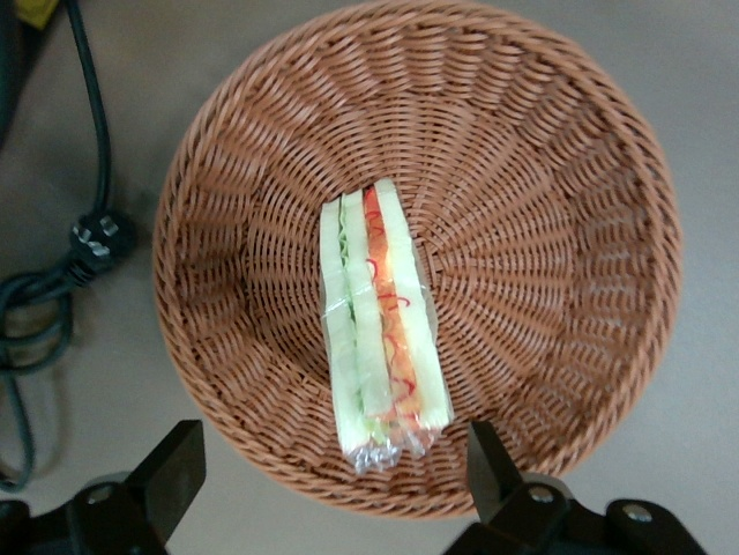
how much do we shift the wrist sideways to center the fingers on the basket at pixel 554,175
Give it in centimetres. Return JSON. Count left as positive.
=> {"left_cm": -12.7}
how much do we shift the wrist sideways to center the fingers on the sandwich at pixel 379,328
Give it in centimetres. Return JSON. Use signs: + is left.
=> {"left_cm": -1.6}
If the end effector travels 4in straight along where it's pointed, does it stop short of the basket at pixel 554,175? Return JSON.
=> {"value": true}
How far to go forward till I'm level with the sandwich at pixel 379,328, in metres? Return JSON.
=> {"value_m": 0.051}
